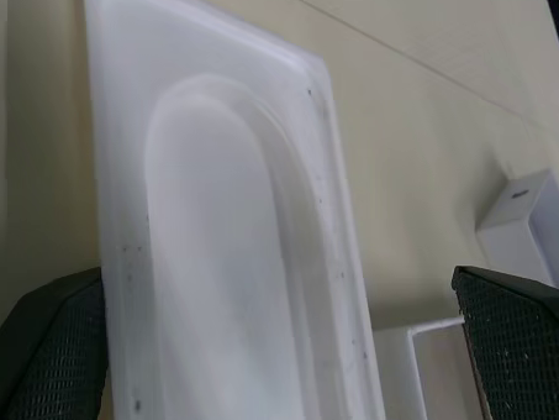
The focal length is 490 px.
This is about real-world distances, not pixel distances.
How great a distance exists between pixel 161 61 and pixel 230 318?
0.069 m

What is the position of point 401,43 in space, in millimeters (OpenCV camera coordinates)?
(69, -94, 286)

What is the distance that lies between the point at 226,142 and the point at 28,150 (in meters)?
0.056

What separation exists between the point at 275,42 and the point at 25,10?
0.084 metres

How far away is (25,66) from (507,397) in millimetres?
117

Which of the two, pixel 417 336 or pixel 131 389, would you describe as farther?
pixel 417 336

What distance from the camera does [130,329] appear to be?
0.293 ft

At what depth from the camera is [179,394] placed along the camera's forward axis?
0.332 ft

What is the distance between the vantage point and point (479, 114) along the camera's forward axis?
0.357m

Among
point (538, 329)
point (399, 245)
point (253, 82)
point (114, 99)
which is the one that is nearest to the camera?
point (538, 329)

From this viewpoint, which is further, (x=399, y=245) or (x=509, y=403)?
(x=399, y=245)

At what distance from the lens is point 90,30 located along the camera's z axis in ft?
0.371

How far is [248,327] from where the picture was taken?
127 millimetres

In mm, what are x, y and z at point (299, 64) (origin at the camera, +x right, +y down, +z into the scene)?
(7, -52, 180)

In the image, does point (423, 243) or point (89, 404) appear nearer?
point (89, 404)

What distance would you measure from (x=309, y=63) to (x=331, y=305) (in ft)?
0.298

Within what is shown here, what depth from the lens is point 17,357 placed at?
5.9cm

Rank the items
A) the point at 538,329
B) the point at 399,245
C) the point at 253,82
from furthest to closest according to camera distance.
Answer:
1. the point at 399,245
2. the point at 253,82
3. the point at 538,329

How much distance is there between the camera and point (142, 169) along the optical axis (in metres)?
0.111

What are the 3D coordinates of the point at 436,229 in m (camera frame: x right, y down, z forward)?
(0.080, 0.010, 0.255)

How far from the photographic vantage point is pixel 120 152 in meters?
0.105

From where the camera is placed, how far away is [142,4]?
0.127 m
